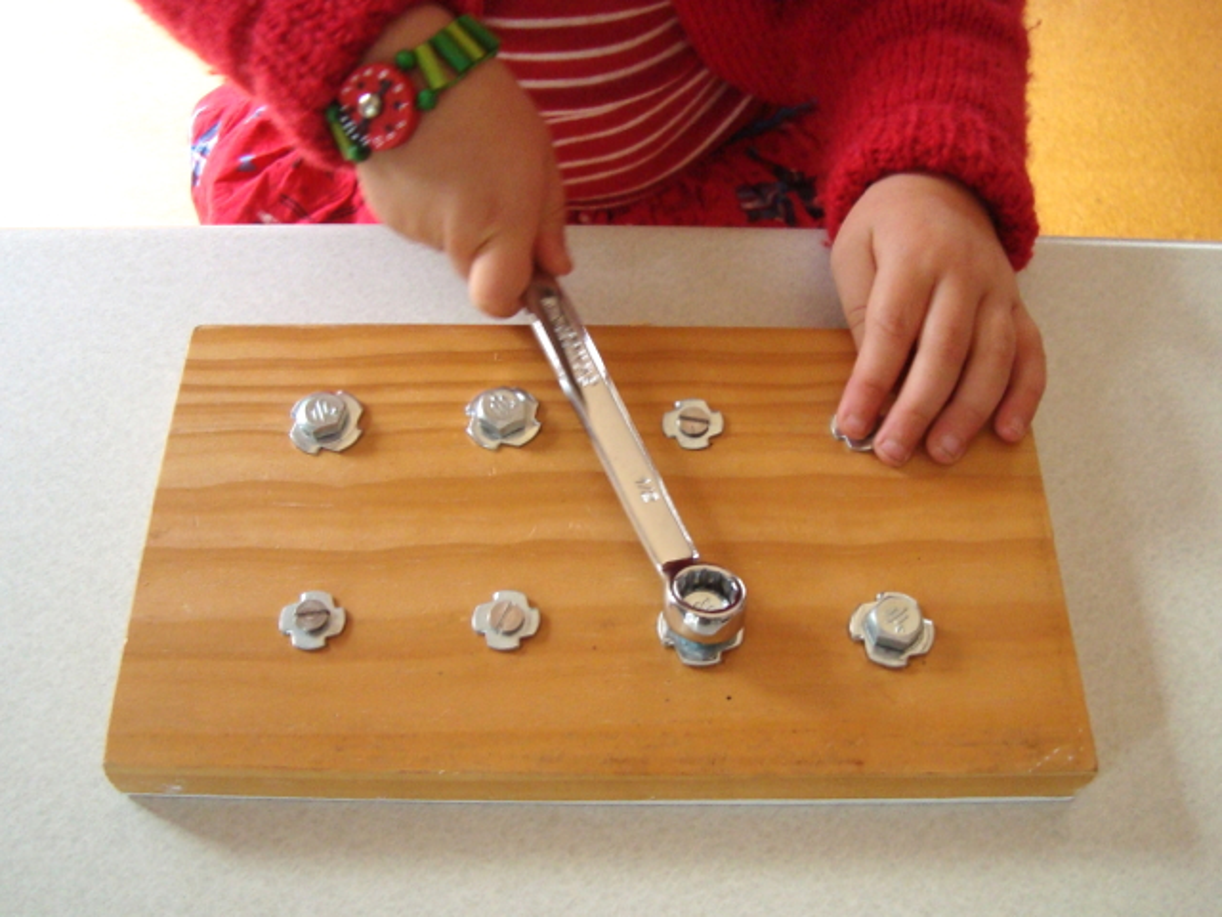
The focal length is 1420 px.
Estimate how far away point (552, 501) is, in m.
0.424
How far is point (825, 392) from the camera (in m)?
0.450
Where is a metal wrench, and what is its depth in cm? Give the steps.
Position in the image: (638, 490)
Edges: (535, 279), (718, 661)
Apparent size = sqrt((718 - 535)^2 + (661 - 279)^2) = 424 px
Actual size: about 12.3 cm
Depth = focal length * actual size / apparent size = 1420 * 12.3 / 424 = 41.2 cm
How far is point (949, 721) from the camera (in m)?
0.394
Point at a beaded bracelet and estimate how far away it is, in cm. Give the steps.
Position in the image: (396, 92)
Edges: (337, 140), (485, 29)
Apparent size = sqrt((485 - 337)^2 + (140 - 29)^2) = 185 px
Actual size: about 5.6 cm
Depth = focal length * actual size / apparent size = 1420 * 5.6 / 185 = 43.0 cm
